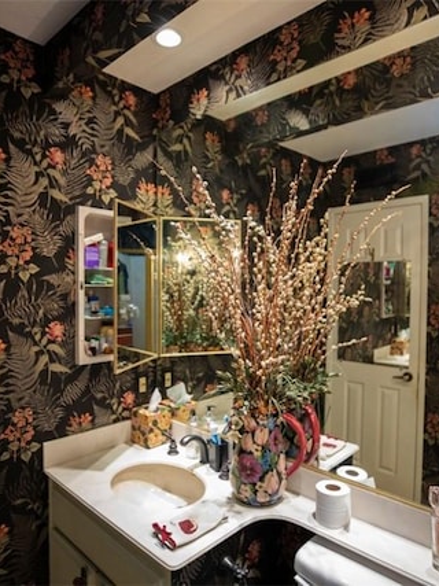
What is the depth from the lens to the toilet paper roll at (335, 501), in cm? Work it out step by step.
Edges: (332, 479), (333, 529)
Real size across the view ≈ 14.6 cm
Size in pixels = √((333 − 332)² + (529 − 479)²) = 50 px
Focal length ≈ 360 px
Depth = focal length × real size / size in pixels = 360 × 14.6 / 50 = 105.1 cm
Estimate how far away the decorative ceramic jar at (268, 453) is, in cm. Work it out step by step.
Edges: (268, 414), (268, 506)
Real size across the view ≈ 29.2 cm
Size in pixels = 506 − 414 = 92 px
Depth = focal length × real size / size in pixels = 360 × 29.2 / 92 = 114.3 cm
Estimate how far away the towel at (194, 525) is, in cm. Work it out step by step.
Edges: (155, 539), (227, 508)
Real size across the view ≈ 22.5 cm
Size in pixels = √((227 − 155)² + (539 − 508)²) = 78 px
Depth = focal length × real size / size in pixels = 360 × 22.5 / 78 = 103.8 cm
